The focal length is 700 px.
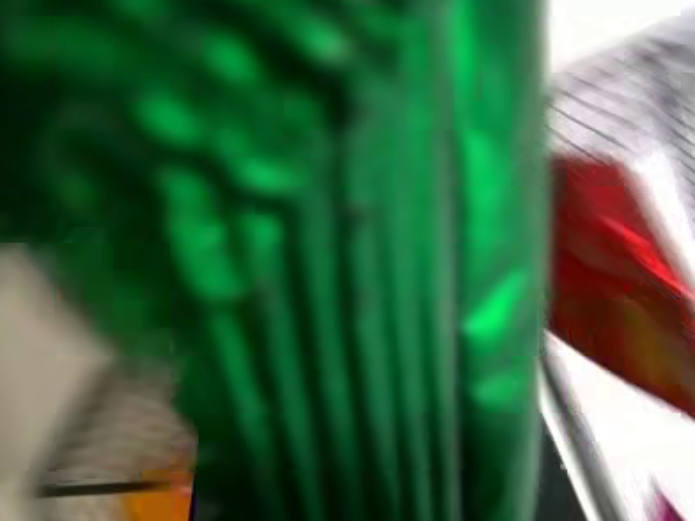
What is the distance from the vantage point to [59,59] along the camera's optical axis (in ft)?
0.185

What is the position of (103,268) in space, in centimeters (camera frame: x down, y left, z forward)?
(0.1, 2.2, 6.1)

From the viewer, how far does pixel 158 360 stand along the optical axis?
0.063m

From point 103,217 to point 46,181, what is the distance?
0.013m

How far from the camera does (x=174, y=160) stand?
59mm

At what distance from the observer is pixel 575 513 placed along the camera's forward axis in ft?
0.291

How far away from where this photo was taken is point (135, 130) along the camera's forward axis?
60 mm

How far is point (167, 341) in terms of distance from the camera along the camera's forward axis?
0.062 metres

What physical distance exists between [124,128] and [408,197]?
0.083ft

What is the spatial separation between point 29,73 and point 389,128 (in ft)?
0.105

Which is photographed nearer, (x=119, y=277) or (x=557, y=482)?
(x=119, y=277)

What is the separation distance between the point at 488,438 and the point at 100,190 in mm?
40

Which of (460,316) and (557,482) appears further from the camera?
(557,482)

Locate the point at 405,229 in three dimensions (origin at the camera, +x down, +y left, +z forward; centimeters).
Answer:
(-0.3, -0.5, 6.0)

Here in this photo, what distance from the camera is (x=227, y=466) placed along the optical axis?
62 mm

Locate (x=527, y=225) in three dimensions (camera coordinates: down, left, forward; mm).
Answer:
(-3, -16, 64)

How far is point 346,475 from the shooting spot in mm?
60

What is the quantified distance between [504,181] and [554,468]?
0.131 ft

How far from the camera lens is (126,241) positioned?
0.201ft

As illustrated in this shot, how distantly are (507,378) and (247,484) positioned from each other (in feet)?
0.080
